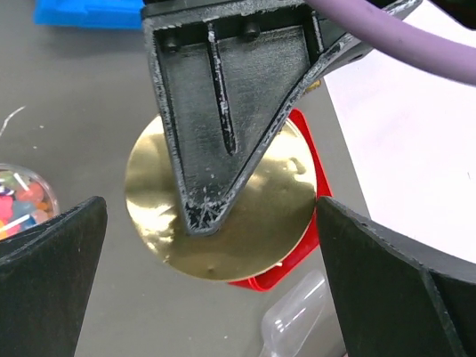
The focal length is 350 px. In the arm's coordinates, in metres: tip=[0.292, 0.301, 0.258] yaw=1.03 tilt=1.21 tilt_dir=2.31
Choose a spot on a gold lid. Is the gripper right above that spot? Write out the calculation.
Gold lid: at (273, 223)
Going straight down, the gripper lands at: (210, 203)
Error right in the picture ≈ 0.020 m
Error up in the picture ≈ -0.009 m
Picture right, in the arm's axes = (cos(yaw), sin(yaw)) = (cos(1.03), sin(1.03)) = (0.515, 0.857)
Picture up, in the arm's axes = (-sin(yaw), cos(yaw)) = (-0.857, 0.515)
Move = error right × picture right + error up × picture up = 0.020 × (0.515, 0.857) + (-0.009) × (-0.857, 0.515) = (0.018, 0.013) m
Goal = tip + move = (0.292, 0.301) + (0.018, 0.013) = (0.310, 0.314) m
Length of the move = √(0.018² + 0.013²) = 0.022 m
Lined up (within 0.02 m)? 0.022 ≥ 0.02, so no
